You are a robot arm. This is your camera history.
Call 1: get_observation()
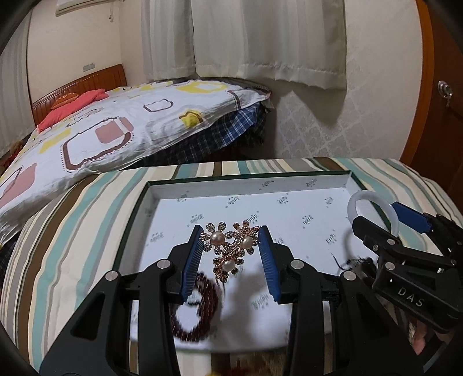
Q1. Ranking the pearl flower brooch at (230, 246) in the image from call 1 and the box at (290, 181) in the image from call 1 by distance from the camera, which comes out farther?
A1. box

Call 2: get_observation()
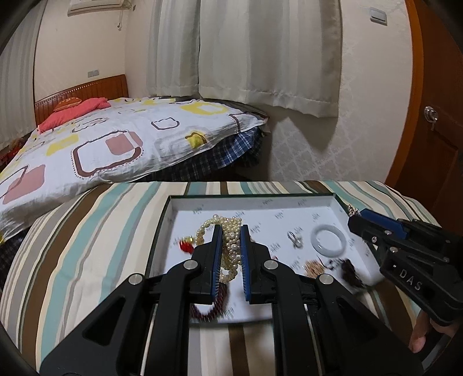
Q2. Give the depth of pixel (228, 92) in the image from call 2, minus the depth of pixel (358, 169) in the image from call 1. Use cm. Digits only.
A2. 56.5

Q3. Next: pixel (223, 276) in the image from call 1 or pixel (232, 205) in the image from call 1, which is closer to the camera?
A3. pixel (223, 276) in the image from call 1

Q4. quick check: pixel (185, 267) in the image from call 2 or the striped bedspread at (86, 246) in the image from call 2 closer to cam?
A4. pixel (185, 267) in the image from call 2

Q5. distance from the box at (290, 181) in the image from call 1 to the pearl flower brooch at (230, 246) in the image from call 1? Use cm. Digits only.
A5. 17.1

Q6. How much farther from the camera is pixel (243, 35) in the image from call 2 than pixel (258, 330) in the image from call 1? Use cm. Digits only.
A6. 50.8

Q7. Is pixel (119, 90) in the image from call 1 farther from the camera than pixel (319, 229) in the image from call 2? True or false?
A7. true

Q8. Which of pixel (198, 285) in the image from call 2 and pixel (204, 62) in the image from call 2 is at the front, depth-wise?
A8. pixel (198, 285) in the image from call 2

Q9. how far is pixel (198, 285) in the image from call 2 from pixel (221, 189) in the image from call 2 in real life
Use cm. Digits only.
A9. 34.8

